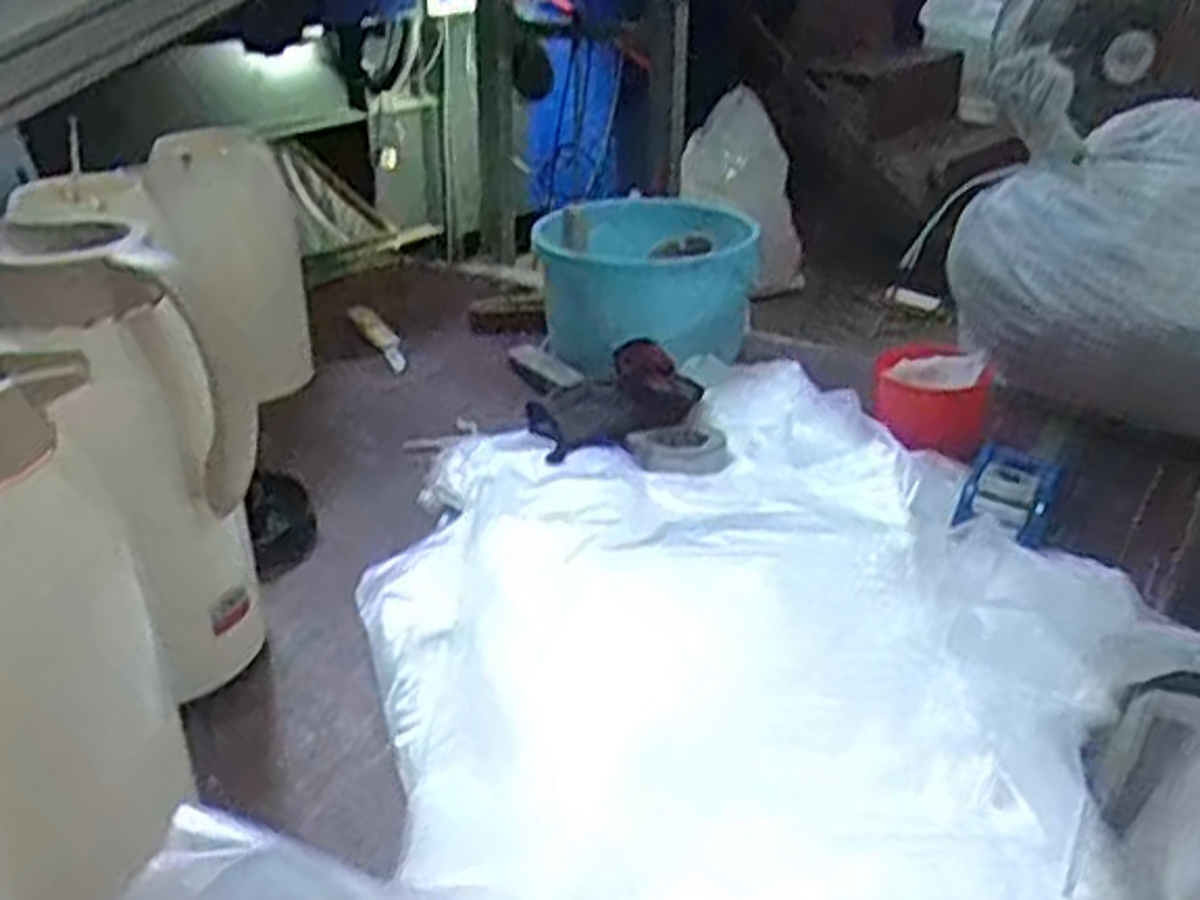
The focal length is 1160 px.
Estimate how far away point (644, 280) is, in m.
1.124
